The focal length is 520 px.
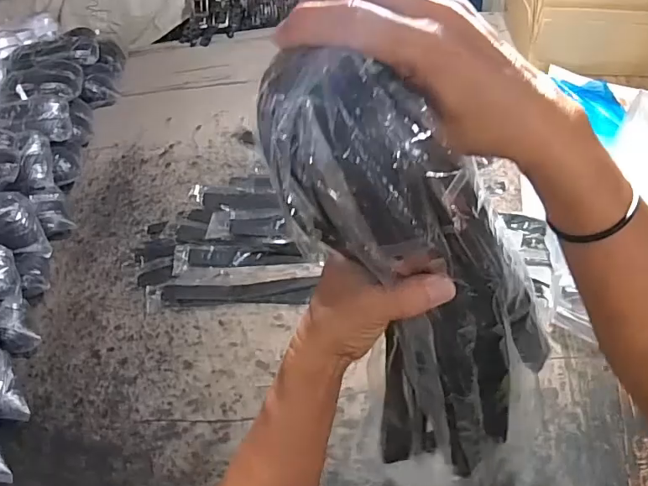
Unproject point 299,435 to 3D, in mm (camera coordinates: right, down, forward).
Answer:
(-19, 136, 346)

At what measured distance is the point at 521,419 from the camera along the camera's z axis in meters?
0.647

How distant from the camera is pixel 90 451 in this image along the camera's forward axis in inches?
27.84

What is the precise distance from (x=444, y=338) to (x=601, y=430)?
45.3 centimetres

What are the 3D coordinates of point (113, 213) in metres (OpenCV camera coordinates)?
(-0.426, -0.059, 0.981)

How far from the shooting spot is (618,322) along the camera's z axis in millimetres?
267

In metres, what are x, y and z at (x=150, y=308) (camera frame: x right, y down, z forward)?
(-0.300, 0.113, 0.851)

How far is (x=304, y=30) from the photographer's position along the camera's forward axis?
0.712ft

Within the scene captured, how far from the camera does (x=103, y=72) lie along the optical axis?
1159 mm

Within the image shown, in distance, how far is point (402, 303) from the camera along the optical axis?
0.308m

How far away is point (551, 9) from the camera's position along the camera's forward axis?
0.857m

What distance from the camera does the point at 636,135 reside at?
2.848ft

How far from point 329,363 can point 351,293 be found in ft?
0.189

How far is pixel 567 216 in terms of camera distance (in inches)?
10.02
